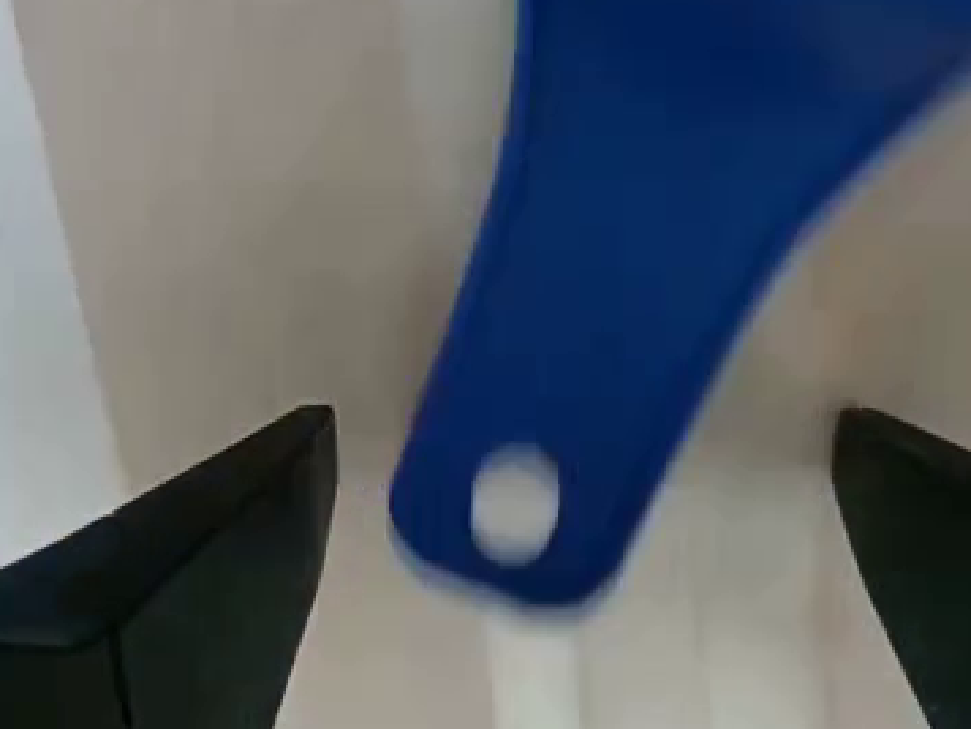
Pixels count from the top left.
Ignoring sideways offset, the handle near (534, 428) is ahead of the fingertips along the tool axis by 0.6 centimetres.
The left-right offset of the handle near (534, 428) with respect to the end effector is 0.5 centimetres left.
